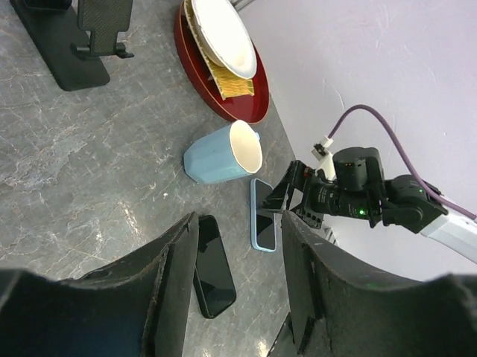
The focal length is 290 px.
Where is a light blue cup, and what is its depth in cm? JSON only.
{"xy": [226, 155], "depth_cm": 41.1}
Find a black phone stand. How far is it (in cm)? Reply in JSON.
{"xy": [40, 14], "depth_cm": 33.9}
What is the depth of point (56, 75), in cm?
34.1
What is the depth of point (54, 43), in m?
0.344
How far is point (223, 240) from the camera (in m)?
0.515
